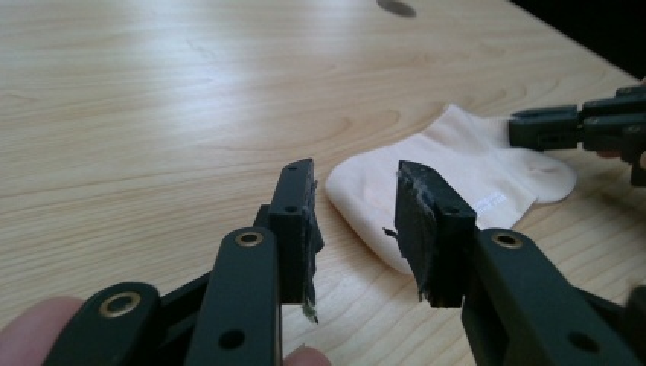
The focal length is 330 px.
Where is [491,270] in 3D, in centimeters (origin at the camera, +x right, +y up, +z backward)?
(3.3, -1.7, -6.4)

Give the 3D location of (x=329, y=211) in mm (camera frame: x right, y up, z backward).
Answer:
(4, -14, -165)

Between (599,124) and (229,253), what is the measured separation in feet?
0.745

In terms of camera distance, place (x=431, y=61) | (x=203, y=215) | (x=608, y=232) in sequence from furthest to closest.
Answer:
(x=431, y=61), (x=608, y=232), (x=203, y=215)

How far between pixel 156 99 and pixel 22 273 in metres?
0.109

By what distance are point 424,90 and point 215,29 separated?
171mm

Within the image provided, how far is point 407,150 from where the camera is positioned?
20.5 cm

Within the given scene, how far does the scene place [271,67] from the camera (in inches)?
9.31

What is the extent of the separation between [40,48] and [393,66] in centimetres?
24.4

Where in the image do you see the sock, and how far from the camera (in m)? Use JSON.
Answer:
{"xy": [459, 162], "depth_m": 0.207}

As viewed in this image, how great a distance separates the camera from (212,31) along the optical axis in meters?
0.251

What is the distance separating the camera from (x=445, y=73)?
295 mm

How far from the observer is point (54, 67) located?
0.186 meters

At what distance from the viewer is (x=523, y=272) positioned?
6.1 centimetres

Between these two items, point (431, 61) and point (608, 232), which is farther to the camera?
point (431, 61)

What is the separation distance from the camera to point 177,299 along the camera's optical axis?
0.221ft

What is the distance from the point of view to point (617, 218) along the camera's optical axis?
0.711ft

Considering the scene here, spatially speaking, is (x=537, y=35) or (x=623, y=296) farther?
(x=537, y=35)
